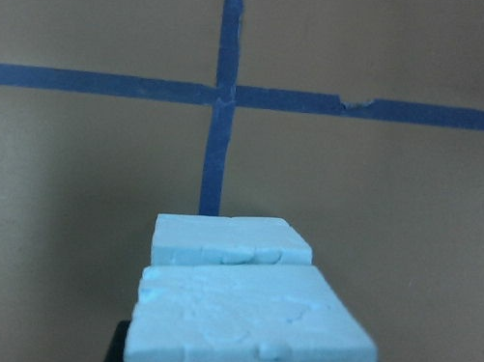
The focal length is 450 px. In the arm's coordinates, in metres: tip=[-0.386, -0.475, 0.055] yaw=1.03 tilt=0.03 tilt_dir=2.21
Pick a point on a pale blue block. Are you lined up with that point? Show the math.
Pale blue block: at (246, 347)
Going straight down, the gripper lands at: (220, 285)
Gap right in the image: about 0.001 m
Gap up in the image: about 0.020 m (measured parallel to the ground, though from here the point appears below the landing spot)
Image right, in the arm's axes = (cos(yaw), sin(yaw)) = (cos(1.03), sin(1.03)) = (0.515, 0.857)
Image up, in the arm's axes = (-sin(yaw), cos(yaw)) = (-0.857, 0.515)
Move = gap right * image right + gap up * image up = 0.001 * (0.515, 0.857) + 0.020 * (-0.857, 0.515) = (-0.017, 0.011) m
Target = tip + move = (-0.386, -0.475) + (-0.017, 0.011) = (-0.403, -0.464) m
Distance to move = sqrt((-0.017)^2 + 0.011^2) = 0.02025 m
Lined up (within 0.02 m)? 0.02025 >= 0.02, so no
